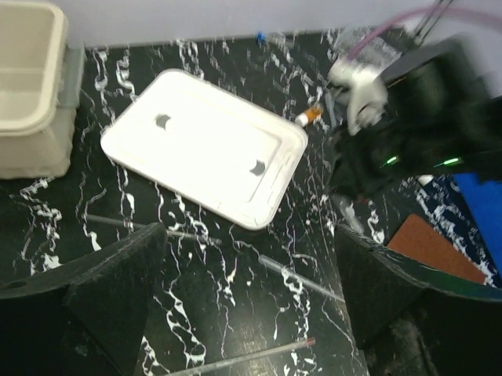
Question: The orange-capped vial at 309,115 is how far from the camera?
A. 22.9 in
B. 12.2 in
Answer: A

Question: Can you estimate how wide the white lid at 209,145 actually is?
A. 6.3 in
B. 11.5 in
C. 3.4 in
D. 1.9 in
Answer: B

Question: Estimate the true distance between the white lid at 209,145 and the orange-capped vial at 309,115.
A. 13.2 in
B. 8.0 in
Answer: B

Question: The white lid at 209,145 — depth?
A. 20.3 in
B. 12.3 in
Answer: A

